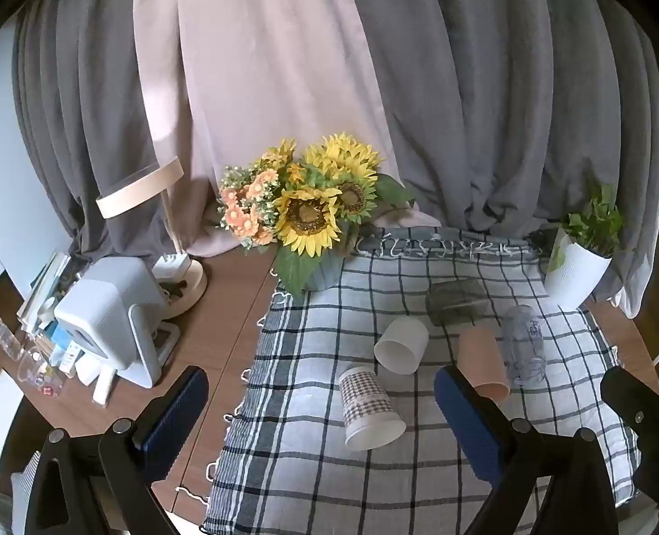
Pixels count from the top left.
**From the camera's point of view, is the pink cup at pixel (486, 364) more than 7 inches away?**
Yes.

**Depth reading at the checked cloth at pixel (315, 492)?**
9.7 inches.

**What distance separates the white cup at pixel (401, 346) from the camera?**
13.5 inches.

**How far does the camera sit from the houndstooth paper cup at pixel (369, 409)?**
10.7 inches.

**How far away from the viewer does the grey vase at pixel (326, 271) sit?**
19.6 inches.

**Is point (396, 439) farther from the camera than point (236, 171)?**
No.

